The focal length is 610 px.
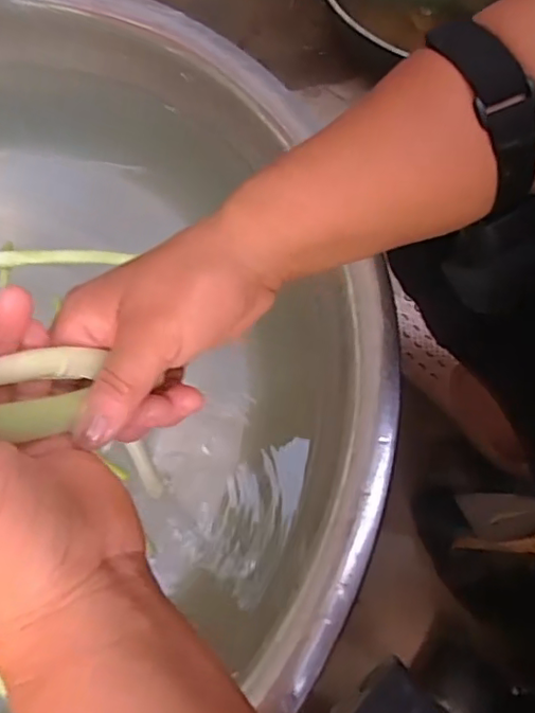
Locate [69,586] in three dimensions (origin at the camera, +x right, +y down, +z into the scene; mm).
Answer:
(-59, 64, 193)

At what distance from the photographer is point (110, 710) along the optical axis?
18.4cm

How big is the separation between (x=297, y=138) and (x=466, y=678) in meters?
0.495

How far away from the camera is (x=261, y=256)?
10.11 inches

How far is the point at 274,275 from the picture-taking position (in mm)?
271

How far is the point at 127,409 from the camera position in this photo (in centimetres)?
24.6

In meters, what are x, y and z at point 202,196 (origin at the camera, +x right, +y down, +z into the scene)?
(-0.073, -0.184, 0.651)

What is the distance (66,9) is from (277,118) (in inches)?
9.99

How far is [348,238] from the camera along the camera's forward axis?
0.273 m

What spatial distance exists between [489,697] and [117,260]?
509 mm

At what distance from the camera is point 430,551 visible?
0.633 meters

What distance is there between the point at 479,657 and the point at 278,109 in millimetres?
518

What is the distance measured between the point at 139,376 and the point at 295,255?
0.280ft

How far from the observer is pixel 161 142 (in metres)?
0.652

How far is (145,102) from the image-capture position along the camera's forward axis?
62.7 centimetres

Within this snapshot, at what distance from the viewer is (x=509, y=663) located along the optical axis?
593 millimetres

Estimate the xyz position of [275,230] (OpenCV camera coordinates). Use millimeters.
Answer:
(3, -57, 254)
